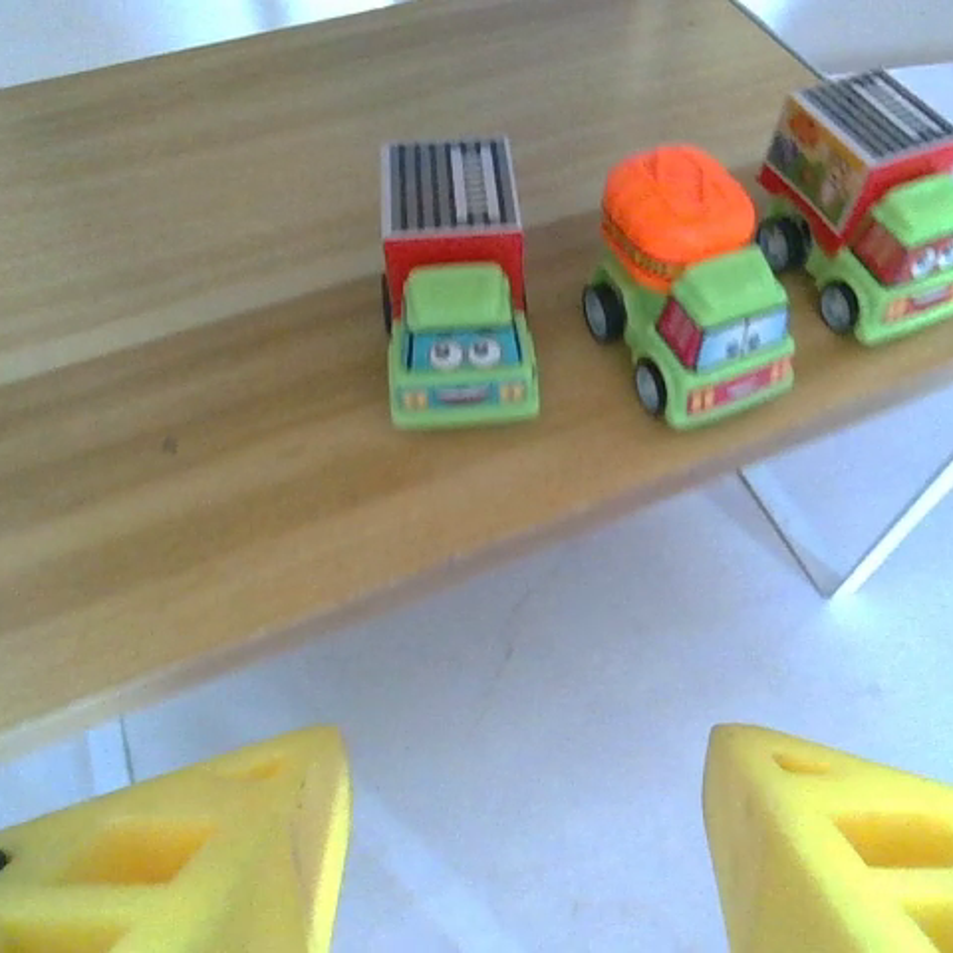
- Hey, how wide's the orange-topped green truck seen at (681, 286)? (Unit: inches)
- About 1.6 inches.
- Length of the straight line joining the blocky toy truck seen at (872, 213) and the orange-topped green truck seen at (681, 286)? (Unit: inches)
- About 1.9 inches.
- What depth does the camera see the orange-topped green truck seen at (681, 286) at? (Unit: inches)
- About 5.8 inches.
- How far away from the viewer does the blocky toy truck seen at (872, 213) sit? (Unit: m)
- About 0.162 metres.
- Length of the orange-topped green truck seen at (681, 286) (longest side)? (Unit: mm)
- About 56 millimetres.
